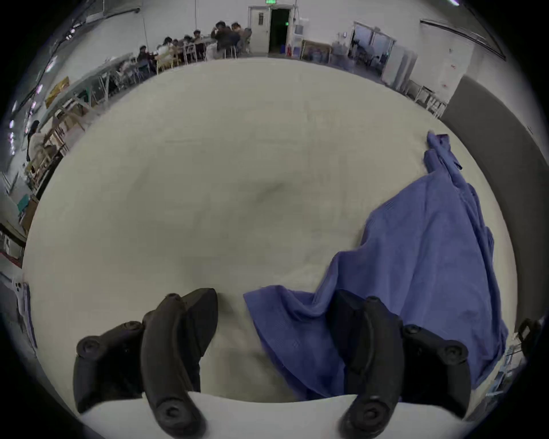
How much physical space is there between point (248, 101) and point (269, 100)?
1.84 inches

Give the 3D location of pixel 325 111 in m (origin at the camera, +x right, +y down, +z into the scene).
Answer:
(0.117, -0.251, 0.310)

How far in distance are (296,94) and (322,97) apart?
0.07 meters

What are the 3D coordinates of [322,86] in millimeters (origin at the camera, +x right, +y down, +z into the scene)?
(137, -380, 344)

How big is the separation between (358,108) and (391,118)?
0.12 meters

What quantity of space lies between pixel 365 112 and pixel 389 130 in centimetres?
8.4

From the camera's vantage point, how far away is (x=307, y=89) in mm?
327

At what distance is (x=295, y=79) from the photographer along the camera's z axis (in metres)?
0.34

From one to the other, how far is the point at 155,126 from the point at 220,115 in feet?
0.59

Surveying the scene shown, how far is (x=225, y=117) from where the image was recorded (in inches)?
11.47

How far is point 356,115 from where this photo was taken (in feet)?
1.05

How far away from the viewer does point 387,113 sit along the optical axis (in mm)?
343

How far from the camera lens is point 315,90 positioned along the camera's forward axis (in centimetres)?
33.0

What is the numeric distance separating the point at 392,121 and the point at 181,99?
594 mm

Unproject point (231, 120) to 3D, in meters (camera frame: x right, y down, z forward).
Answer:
(-0.089, -0.208, 0.290)

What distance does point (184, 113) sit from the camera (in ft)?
0.97

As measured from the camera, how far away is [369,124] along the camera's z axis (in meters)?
0.33

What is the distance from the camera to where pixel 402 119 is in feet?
1.14
